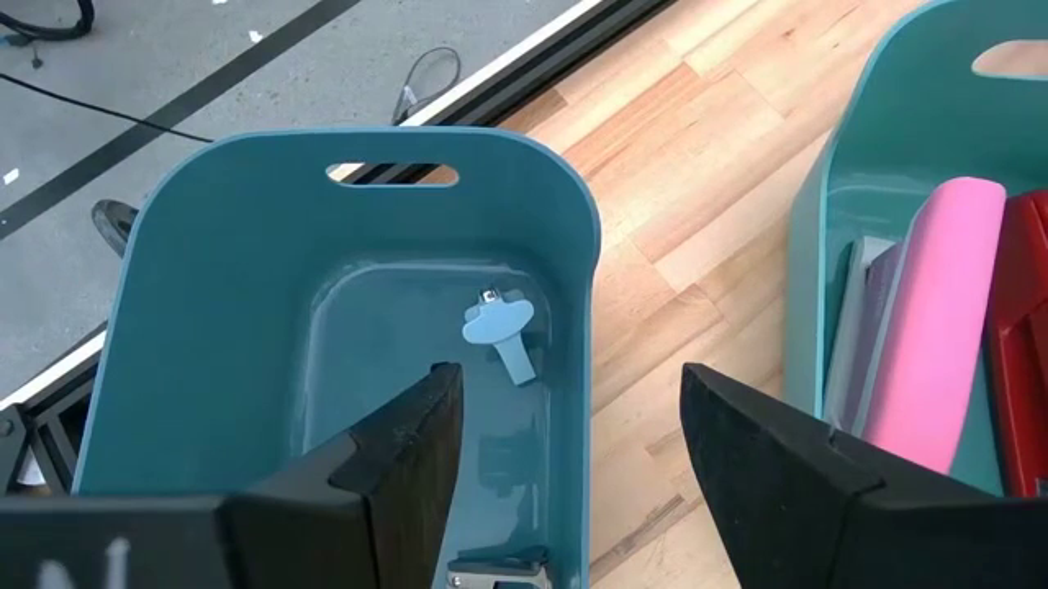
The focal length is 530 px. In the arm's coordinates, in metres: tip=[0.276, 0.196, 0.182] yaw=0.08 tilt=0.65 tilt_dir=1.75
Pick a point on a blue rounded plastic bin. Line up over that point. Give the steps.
Blue rounded plastic bin: at (303, 280)
Spot straight below the gripper: (576, 426)
Error right in the picture: about -0.153 m
Error up in the picture: about 0.085 m
Picture right, in the arm's axes = (cos(yaw), sin(yaw)) = (cos(0.08), sin(0.08)) = (0.997, 0.080)
Picture up, in the arm's axes = (-sin(yaw), cos(yaw)) = (-0.080, 0.997)
Move = error right * picture right + error up * picture up = -0.153 * (0.997, 0.080) + 0.085 * (-0.080, 0.997) = (-0.159, 0.073) m
Goal = tip + move = (0.276, 0.196) + (-0.159, 0.073) = (0.117, 0.269) m
Length of the move = sqrt((-0.159)^2 + 0.073^2) = 0.175 m
Lined up already (within 0.02 m)? 0.175 >= 0.02, so no
